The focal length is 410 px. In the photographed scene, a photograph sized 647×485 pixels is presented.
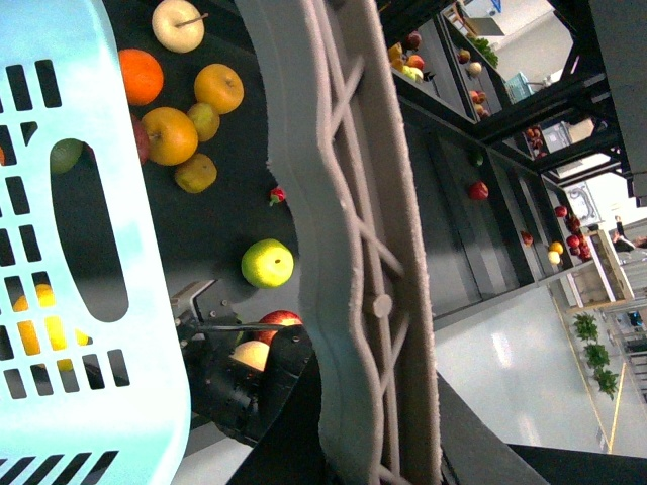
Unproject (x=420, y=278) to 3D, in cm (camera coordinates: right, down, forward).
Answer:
(1.7, 0.5, 6.9)

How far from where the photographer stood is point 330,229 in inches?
2.59

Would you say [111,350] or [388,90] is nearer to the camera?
[388,90]

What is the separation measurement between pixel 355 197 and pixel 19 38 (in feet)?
0.793

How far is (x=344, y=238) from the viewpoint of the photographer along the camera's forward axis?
6.4 centimetres

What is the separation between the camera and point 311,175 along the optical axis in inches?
2.60

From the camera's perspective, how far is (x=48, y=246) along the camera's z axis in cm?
23.2

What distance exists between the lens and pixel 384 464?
65 mm

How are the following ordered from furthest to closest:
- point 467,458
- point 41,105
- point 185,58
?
point 185,58 > point 41,105 > point 467,458

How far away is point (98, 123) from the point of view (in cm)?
21.9

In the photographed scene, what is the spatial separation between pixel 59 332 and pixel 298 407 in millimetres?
245

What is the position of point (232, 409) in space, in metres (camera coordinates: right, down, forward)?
(-0.073, 0.131, 0.320)

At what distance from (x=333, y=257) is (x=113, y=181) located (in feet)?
0.670

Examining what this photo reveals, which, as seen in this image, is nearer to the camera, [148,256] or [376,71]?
[376,71]

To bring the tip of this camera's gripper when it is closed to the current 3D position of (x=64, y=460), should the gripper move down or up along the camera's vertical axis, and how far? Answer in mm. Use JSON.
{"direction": "down", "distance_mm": 100}

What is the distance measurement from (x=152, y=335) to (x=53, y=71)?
0.517 ft

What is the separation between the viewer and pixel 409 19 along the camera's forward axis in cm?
100.5

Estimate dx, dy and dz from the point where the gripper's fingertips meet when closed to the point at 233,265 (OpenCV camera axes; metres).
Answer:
(-0.151, 0.009, 0.536)

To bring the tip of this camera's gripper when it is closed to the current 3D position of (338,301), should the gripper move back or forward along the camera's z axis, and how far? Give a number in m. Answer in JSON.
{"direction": "back", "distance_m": 0.036}

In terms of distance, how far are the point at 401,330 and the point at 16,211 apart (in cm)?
26.4

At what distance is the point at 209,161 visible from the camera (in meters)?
0.621

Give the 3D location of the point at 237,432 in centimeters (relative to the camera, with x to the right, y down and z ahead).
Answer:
(-7.1, 15.4, 33.1)

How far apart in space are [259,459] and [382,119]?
0.189 ft

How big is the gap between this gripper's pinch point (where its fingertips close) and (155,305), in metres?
0.175

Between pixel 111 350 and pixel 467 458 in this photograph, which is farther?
pixel 111 350

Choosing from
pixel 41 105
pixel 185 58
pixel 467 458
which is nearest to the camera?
pixel 467 458

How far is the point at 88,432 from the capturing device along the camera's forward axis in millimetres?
233
